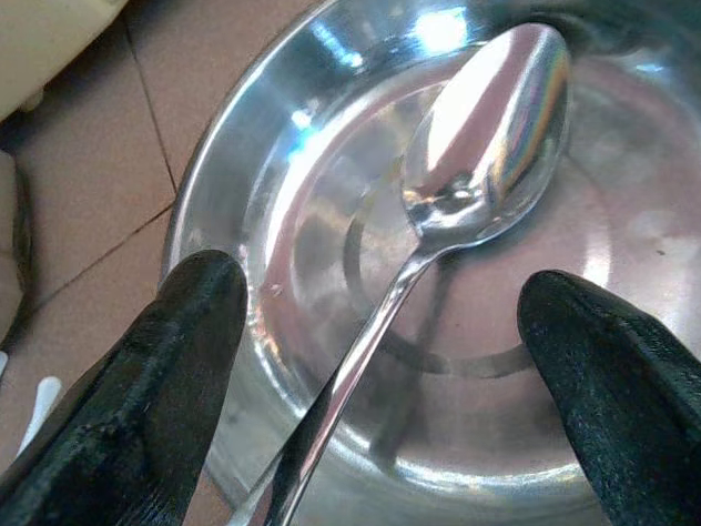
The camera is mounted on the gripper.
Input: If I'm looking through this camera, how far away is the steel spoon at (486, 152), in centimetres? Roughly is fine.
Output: Depth: 11 cm.
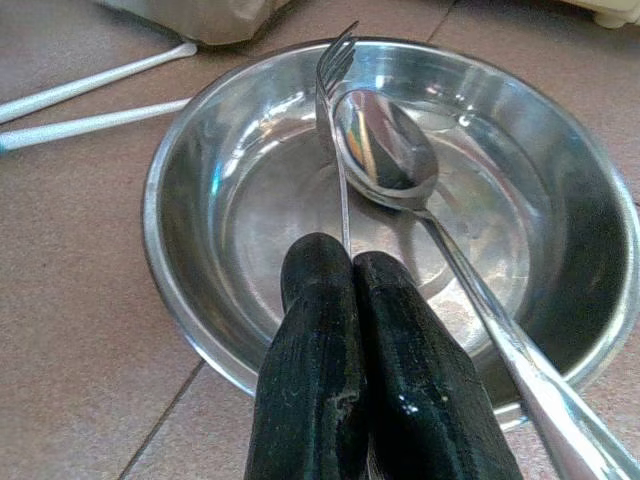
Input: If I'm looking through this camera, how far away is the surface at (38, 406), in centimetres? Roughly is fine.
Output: Depth: 13 cm.
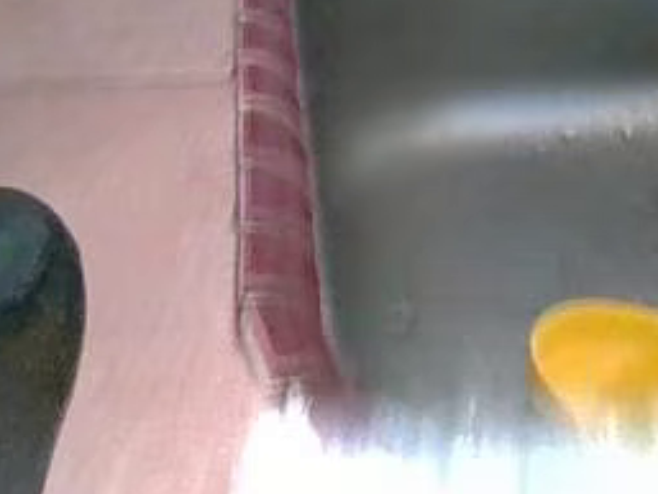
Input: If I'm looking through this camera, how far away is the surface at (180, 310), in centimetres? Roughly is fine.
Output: Depth: 19 cm.
